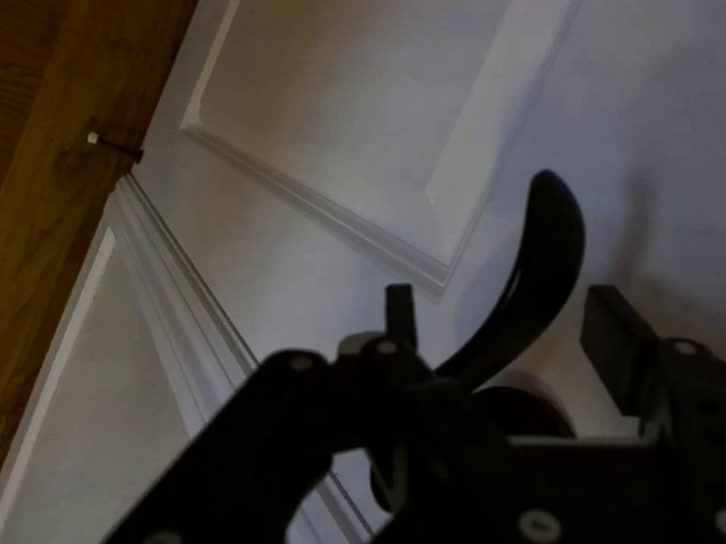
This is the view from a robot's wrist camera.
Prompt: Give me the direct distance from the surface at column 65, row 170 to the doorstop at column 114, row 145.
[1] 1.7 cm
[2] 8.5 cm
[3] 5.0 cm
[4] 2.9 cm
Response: [2]

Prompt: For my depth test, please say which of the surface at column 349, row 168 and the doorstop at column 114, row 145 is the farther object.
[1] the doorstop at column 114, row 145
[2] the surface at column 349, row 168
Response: [1]

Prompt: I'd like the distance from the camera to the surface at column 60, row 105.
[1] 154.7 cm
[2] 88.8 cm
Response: [2]

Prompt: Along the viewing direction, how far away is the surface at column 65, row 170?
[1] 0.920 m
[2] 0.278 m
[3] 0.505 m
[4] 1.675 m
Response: [1]

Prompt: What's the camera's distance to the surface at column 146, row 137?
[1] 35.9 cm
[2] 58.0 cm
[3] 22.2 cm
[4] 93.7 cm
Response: [4]

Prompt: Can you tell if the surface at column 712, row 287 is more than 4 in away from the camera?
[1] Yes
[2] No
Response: [1]

